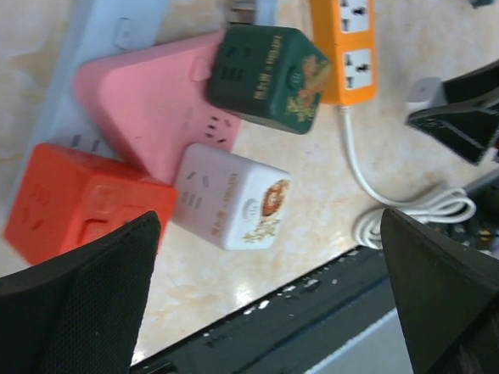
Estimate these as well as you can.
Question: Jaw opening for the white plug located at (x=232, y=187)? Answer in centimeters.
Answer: roughly 7.6 centimeters

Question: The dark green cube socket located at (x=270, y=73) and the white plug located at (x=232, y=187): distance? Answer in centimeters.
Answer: About 7.1 centimeters apart.

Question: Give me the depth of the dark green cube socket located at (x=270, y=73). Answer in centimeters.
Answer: It's about 21.6 centimeters away.

